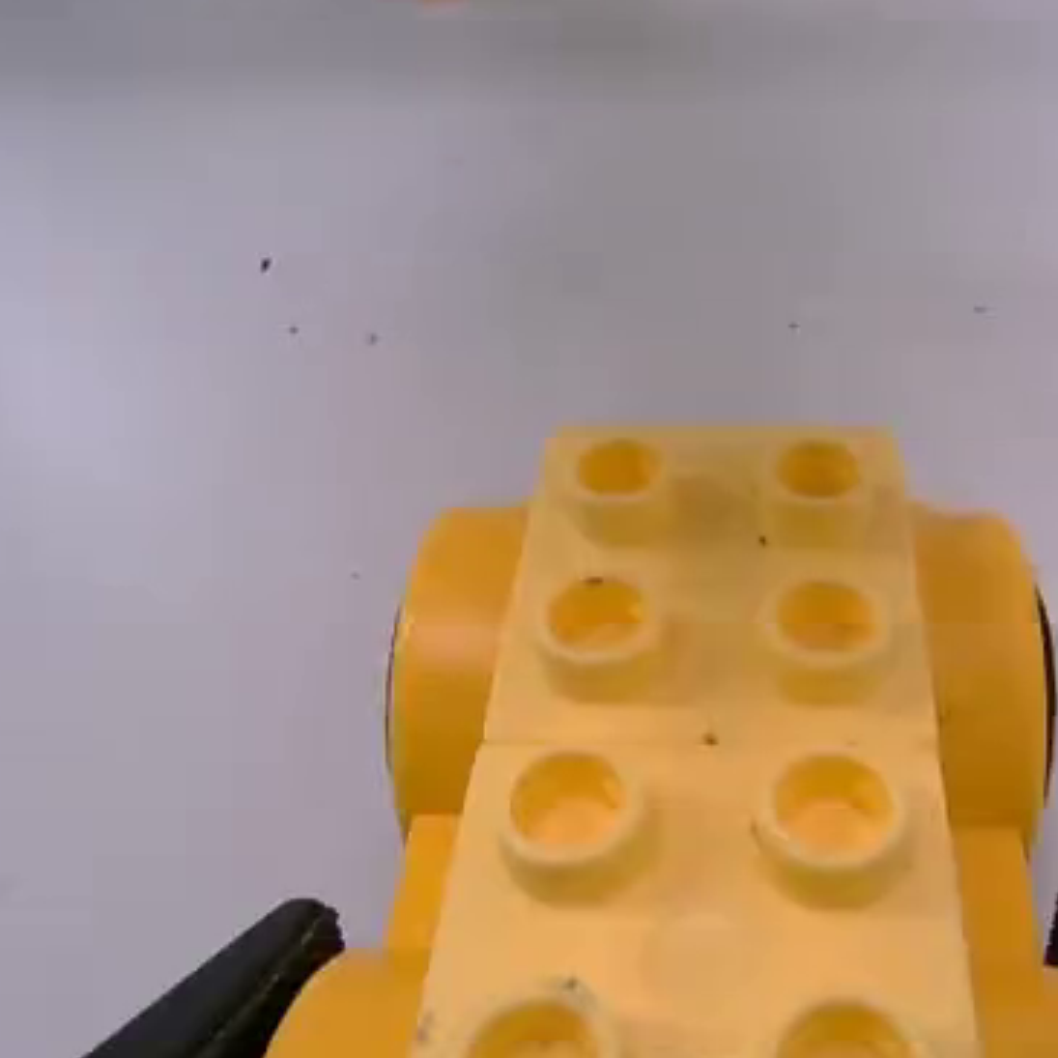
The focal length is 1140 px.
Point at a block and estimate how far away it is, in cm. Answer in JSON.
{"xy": [700, 1010], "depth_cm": 6.3}
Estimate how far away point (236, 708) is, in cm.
13.2
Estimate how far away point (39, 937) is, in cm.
11.1
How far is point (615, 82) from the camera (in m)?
0.263
